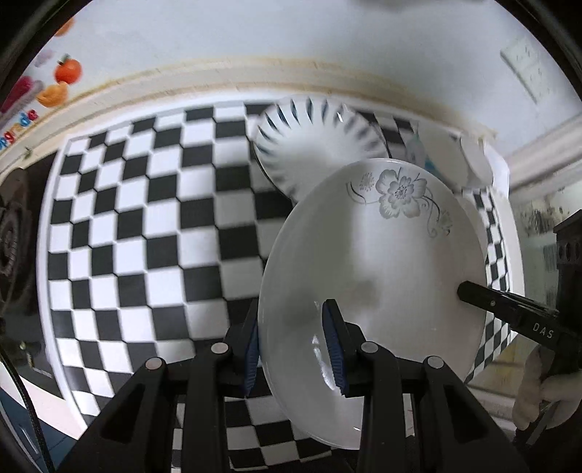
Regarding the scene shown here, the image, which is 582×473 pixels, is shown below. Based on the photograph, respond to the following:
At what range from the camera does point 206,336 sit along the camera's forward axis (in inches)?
8.88

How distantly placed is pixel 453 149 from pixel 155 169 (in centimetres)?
48.0

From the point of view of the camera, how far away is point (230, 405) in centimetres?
21.3

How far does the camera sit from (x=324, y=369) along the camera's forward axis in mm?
142

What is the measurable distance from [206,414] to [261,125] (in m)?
0.335

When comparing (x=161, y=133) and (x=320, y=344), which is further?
(x=161, y=133)

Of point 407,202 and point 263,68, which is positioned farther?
point 263,68

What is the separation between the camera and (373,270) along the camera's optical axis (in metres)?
0.175

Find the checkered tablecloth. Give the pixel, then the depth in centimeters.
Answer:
[145,225], 23.2 centimeters

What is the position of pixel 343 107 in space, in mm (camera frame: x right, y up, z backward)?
(90, 248, -329)

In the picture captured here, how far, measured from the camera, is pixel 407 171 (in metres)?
0.167

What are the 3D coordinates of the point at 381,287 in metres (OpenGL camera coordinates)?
(0.075, -0.032, -0.175)

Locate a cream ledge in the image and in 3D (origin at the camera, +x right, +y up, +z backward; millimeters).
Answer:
[218,76], at (-125, 290, -278)

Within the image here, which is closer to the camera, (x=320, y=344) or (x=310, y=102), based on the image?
(x=320, y=344)

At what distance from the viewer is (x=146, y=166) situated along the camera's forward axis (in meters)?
0.245

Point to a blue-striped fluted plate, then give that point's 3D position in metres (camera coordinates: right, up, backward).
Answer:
(316, 142), at (0.036, 0.159, -0.305)

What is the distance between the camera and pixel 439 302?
0.586ft

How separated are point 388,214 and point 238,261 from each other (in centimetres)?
16.8

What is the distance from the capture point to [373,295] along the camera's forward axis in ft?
0.563

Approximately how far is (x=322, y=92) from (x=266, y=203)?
0.834ft
